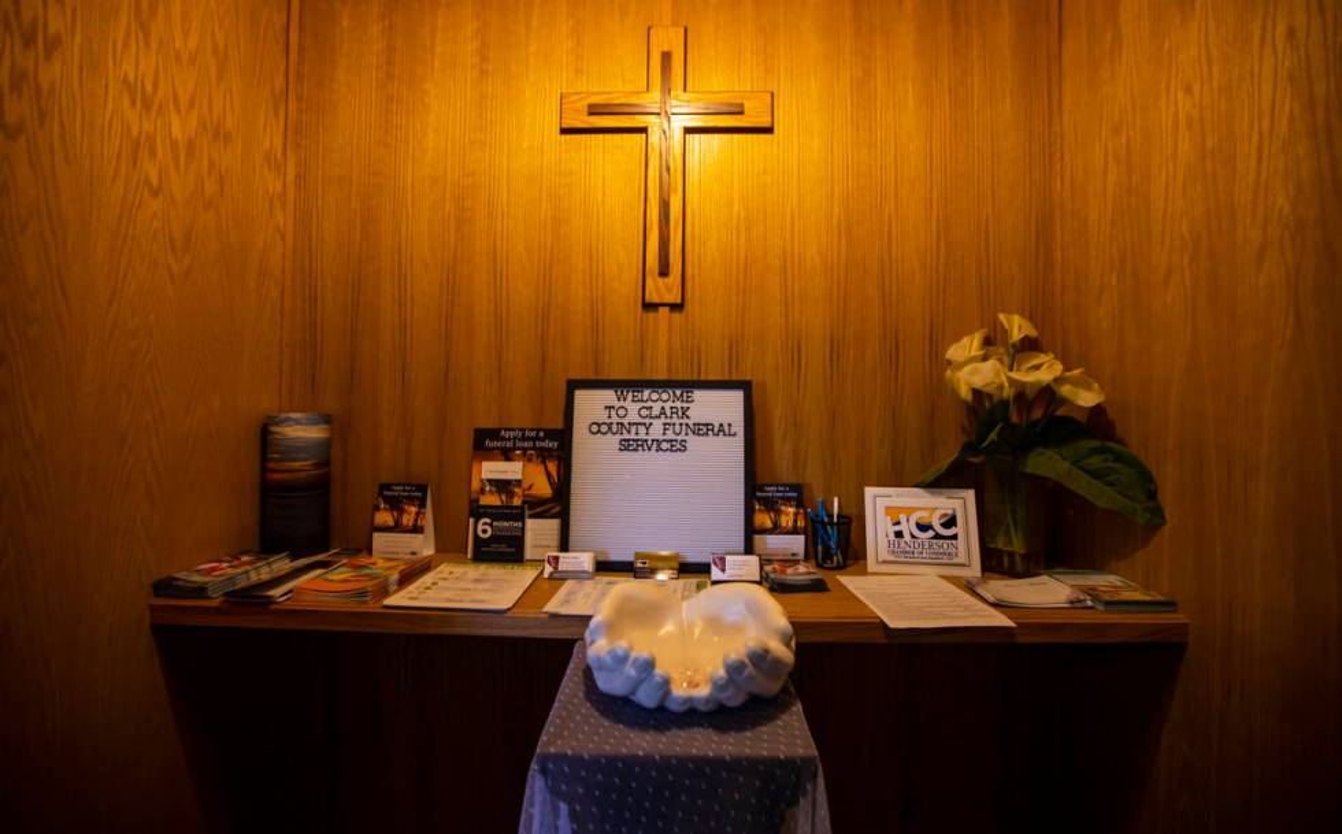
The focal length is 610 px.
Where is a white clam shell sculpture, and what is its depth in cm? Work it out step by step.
Pixel: (690, 645)
Opposite edges: (589, 645), (794, 648)
Span in pixels = sqrt((794 - 589)^2 + (648 - 645)^2) = 205 px
Actual span: about 27.4 cm
Depth = focal length * actual span / span in pixels = 610 * 27.4 / 205 = 81.5 cm
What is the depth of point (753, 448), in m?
1.270
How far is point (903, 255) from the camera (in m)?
1.300
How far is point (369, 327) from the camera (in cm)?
132.6
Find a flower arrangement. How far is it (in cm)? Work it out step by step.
Pixel: (1035, 438)
Opposite edges: (970, 334), (1140, 523)
Span in pixels = sqrt((1140 - 970)^2 + (523 - 334)^2) = 254 px
Actual span: about 47.6 cm
Depth = focal length * actual span / span in pixels = 610 * 47.6 / 254 = 114.3 cm
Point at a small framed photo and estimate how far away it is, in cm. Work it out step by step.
Pixel: (922, 532)
Opposite edges: (867, 521), (978, 542)
Span in pixels = sqrt((978 - 867)^2 + (542 - 521)^2) = 113 px
Actual span: about 22.4 cm
Depth = focal length * actual span / span in pixels = 610 * 22.4 / 113 = 120.9 cm
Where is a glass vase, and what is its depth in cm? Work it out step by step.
Pixel: (1014, 519)
Opposite edges: (1007, 456), (1019, 575)
Span in pixels = sqrt((1019 - 1007)^2 + (575 - 456)^2) = 120 px
Actual span: about 23.0 cm
Depth = focal length * actual span / span in pixels = 610 * 23.0 / 120 = 116.9 cm
